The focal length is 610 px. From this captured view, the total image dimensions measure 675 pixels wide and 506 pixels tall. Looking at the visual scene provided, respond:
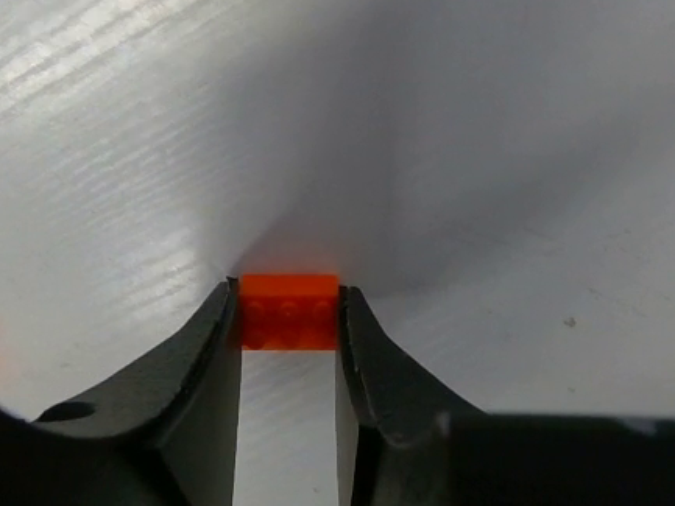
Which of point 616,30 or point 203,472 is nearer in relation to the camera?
point 203,472

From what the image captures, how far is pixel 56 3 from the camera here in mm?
120

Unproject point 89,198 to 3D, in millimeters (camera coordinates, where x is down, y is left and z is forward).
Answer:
(-13, 58, 140)

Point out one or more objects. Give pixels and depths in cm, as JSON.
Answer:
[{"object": "orange brick", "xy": [289, 313], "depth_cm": 14.2}]

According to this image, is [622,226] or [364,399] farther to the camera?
[622,226]

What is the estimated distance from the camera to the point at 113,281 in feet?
0.490

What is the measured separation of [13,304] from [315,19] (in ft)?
0.336

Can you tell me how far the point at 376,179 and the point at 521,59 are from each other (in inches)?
1.61

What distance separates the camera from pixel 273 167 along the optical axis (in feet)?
0.455

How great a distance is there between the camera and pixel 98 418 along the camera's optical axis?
0.227ft

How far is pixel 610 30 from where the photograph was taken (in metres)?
0.129

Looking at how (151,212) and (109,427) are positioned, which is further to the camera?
(151,212)

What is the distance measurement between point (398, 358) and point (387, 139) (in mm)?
57

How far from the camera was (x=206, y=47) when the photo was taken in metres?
0.126

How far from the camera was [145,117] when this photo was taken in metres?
0.132

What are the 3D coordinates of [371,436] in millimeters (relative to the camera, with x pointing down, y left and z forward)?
(18, -3, 61)

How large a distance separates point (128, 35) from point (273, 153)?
0.130 ft

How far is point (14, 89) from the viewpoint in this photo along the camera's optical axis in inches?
5.01
